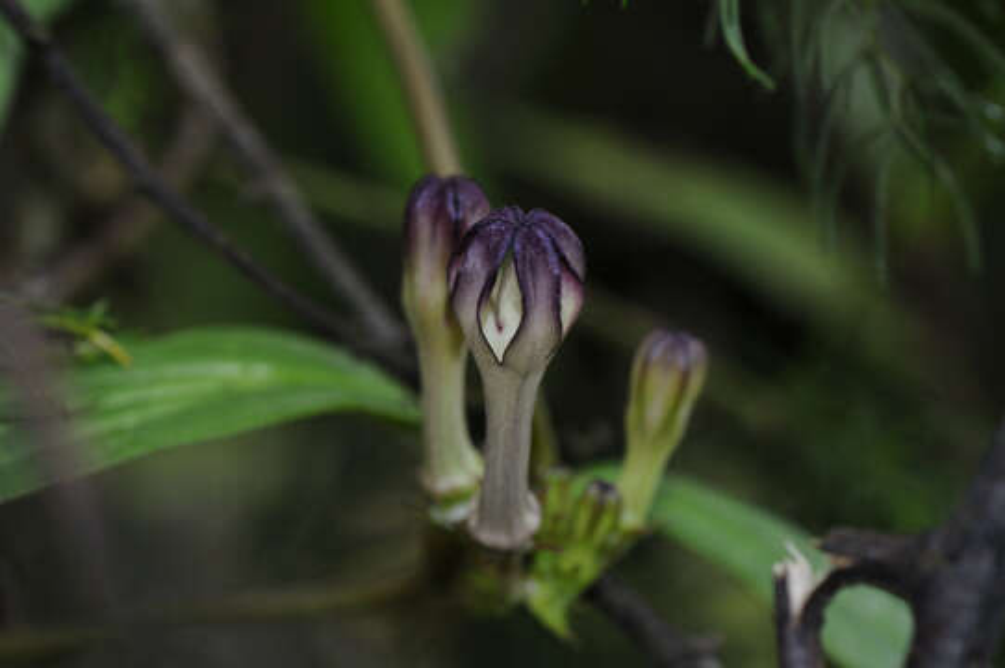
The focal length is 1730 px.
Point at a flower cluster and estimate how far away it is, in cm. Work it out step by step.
Pixel: (510, 351)
Opposite edges: (436, 177), (603, 566)
Size in pixels = √((603 − 436)² + (566 − 177)²) = 423 px
True size ≈ 3.2 cm
Distance from the camera = focal length × true size / size in pixels = 1730 × 3.2 / 423 = 13.1 cm
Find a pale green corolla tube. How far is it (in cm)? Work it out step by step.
Pixel: (440, 336)
Opposite edges: (432, 177), (451, 518)
Size in pixels = √((451 − 432)² + (518 − 177)²) = 342 px
True size ≈ 2.6 cm
Distance from the camera = focal length × true size / size in pixels = 1730 × 2.6 / 342 = 13.2 cm
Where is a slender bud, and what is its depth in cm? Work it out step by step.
Pixel: (512, 347)
Opposite edges: (501, 548), (520, 210)
Size in pixels = √((520 − 501)² + (548 − 210)²) = 339 px
True size ≈ 2.3 cm
Distance from the camera = focal length × true size / size in pixels = 1730 × 2.3 / 339 = 11.7 cm
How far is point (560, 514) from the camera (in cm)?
14.4
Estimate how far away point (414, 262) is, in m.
0.13
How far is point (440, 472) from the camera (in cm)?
14.0
